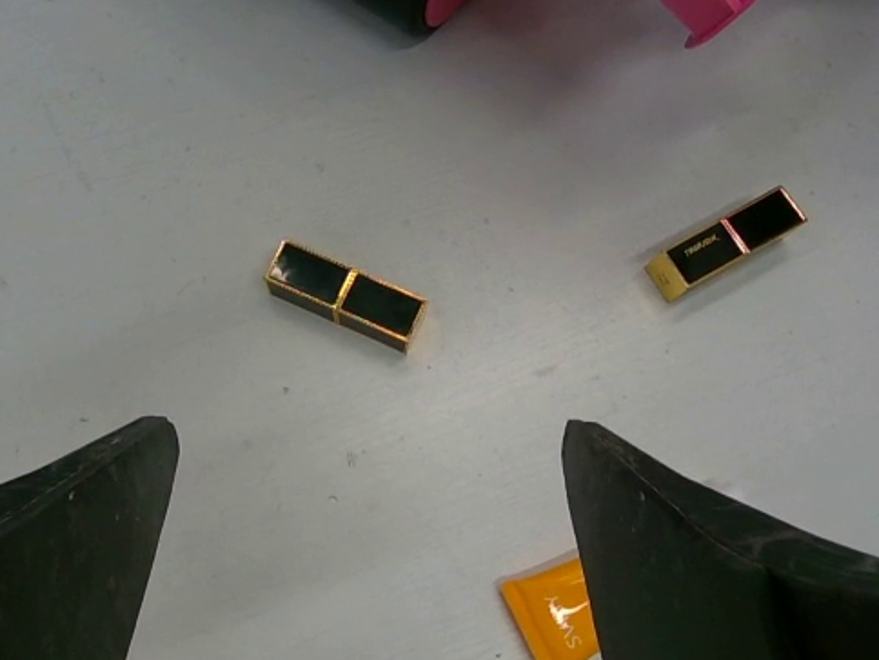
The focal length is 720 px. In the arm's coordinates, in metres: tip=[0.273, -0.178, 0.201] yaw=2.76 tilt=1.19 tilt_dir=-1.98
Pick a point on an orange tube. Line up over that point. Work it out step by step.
Orange tube: at (547, 602)
Spot straight below the gripper: (356, 514)
Gap right in the image ≈ 0.083 m
Gap up in the image ≈ -0.038 m
Image right, in the arm's axes = (cos(yaw), sin(yaw)) = (cos(2.76), sin(2.76)) = (-0.928, 0.372)
Image up, in the arm's axes = (-sin(yaw), cos(yaw)) = (-0.372, -0.928)
Move = gap right × image right + gap up × image up = 0.083 × (-0.928, 0.372) + (-0.038) × (-0.372, -0.928) = (-0.063, 0.066) m
Goal = tip + move = (0.273, -0.178) + (-0.063, 0.066) = (0.210, -0.112) m
Distance to move = √((-0.063)² + 0.066²) = 0.091 m
Lined up to begin with (within 0.02 m)? 0.091 ≥ 0.02, so no
